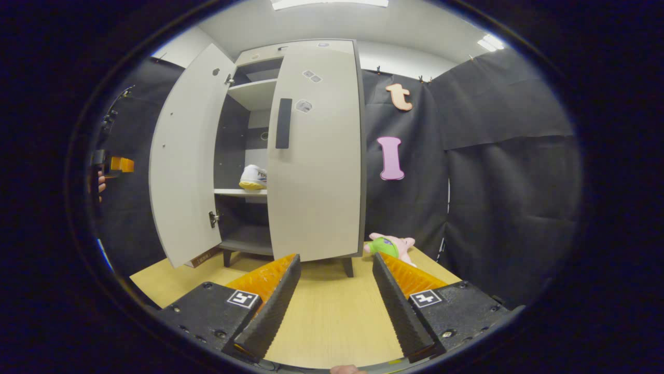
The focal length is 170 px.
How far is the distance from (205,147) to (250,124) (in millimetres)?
371

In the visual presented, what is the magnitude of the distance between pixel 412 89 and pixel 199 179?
147.0 cm

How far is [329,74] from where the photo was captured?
0.409 m

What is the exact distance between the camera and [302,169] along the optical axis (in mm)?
437

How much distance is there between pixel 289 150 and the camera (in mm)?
423

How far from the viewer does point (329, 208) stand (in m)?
0.465

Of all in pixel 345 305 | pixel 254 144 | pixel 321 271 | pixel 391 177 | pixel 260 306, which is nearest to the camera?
pixel 260 306

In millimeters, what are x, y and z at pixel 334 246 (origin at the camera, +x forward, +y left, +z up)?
(485, -4, -193)

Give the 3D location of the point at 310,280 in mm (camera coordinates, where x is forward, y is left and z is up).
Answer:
(489, 75, -348)

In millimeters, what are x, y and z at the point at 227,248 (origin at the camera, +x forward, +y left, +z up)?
(468, 371, -231)

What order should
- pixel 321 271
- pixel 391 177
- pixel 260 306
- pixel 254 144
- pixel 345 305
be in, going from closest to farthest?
pixel 260 306 < pixel 345 305 < pixel 321 271 < pixel 254 144 < pixel 391 177

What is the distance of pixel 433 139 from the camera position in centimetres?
96.8

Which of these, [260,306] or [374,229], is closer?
[260,306]

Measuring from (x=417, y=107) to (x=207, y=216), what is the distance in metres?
1.416

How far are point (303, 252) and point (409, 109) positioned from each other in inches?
46.90

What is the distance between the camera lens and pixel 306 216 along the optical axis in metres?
0.457

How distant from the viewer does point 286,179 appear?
1.421ft

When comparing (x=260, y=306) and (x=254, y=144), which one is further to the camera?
(x=254, y=144)

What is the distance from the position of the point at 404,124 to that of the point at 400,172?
38.4 cm

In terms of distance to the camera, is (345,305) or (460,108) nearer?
(345,305)

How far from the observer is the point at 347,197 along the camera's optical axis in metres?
0.470

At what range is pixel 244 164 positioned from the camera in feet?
2.335

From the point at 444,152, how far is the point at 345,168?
0.955 meters
